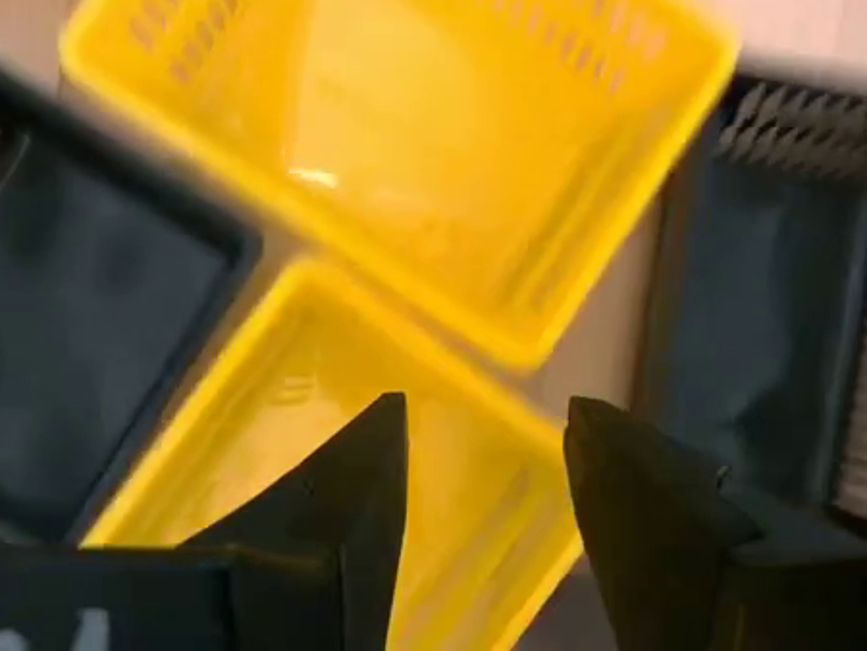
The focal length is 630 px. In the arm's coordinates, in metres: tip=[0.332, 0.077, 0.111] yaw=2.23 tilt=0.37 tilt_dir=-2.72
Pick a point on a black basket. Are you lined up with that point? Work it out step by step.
Black basket: at (35, 266)
Going straight down, the gripper lands at: (435, 357)
Error right in the image ≈ -0.139 m
Error up in the image ≈ 0.032 m
Image right, in the arm's axes = (cos(yaw), sin(yaw)) = (cos(2.23), sin(2.23)) = (-0.612, 0.790)
Image up, in the arm's axes = (-sin(yaw), cos(yaw)) = (-0.790, -0.612)
Move = error right × image right + error up × image up = -0.139 × (-0.612, 0.790) + 0.032 × (-0.790, -0.612) = (0.060, -0.129) m
Goal = tip + move = (0.332, 0.077) + (0.060, -0.129) = (0.392, -0.052) m
Distance to move = √(0.060² + (-0.129)²) = 0.142 m
Lined up (within 0.02 m)? 0.142 ≥ 0.02, so no
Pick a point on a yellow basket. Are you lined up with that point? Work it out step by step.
Yellow basket: at (446, 104)
Going straight down, the gripper lands at: (435, 357)
Error right in the image ≈ 0.003 m
Error up in the image ≈ 0.091 m
Image right, in the arm's axes = (cos(yaw), sin(yaw)) = (cos(2.23), sin(2.23)) = (-0.612, 0.790)
Image up, in the arm's axes = (-sin(yaw), cos(yaw)) = (-0.790, -0.612)
Move = error right × image right + error up × image up = 0.003 × (-0.612, 0.790) + 0.091 × (-0.790, -0.612) = (-0.074, -0.053) m
Goal = tip + move = (0.332, 0.077) + (-0.074, -0.053) = (0.258, 0.024) m
Distance to move = √((-0.074)² + (-0.053)²) = 0.091 m
Lined up (within 0.02 m)? 0.091 ≥ 0.02, so no
